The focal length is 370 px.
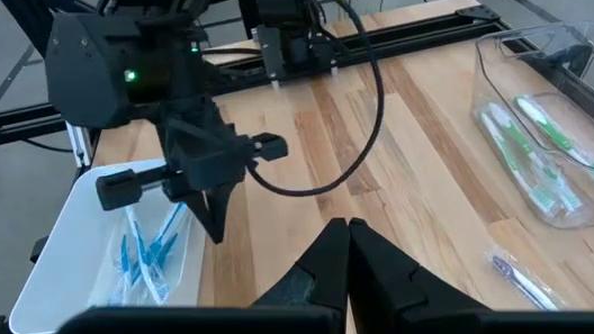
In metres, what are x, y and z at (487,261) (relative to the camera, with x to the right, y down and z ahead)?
(0.199, 0.098, 0.369)

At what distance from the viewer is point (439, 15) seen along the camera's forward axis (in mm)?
722

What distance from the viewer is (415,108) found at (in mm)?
554

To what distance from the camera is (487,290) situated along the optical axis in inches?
13.74

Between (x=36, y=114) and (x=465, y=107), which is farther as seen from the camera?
(x=36, y=114)

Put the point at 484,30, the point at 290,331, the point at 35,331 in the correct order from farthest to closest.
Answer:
the point at 484,30 → the point at 35,331 → the point at 290,331

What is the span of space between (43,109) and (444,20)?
0.77 meters

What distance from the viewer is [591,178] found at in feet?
1.36

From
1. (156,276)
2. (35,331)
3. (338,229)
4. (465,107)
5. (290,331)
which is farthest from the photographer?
(465,107)

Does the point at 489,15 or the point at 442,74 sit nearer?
the point at 442,74

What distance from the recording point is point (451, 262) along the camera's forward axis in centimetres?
37.5

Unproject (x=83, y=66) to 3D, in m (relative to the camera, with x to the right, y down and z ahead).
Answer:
(-0.140, -0.066, 0.246)

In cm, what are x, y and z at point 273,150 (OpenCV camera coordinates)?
(-2.3, -1.7, 37.0)

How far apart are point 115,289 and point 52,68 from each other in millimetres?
241

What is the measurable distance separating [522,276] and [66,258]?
0.46 meters

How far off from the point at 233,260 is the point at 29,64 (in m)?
3.04

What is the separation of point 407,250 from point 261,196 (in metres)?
0.20

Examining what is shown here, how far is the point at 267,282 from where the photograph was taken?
0.39m

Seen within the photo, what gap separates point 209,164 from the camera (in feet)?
0.96

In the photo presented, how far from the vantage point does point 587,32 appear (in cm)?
53.6

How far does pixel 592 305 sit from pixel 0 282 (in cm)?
184.5

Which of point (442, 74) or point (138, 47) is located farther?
point (442, 74)

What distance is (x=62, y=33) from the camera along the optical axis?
24.4 cm
